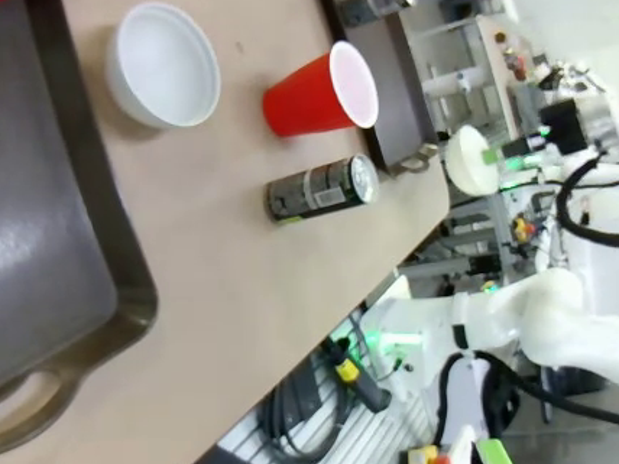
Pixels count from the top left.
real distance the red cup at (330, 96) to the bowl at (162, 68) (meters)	0.172
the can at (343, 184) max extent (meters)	0.120
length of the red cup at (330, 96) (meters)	0.127
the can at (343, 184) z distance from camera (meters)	0.502
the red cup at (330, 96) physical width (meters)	0.080
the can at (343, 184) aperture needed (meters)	0.047
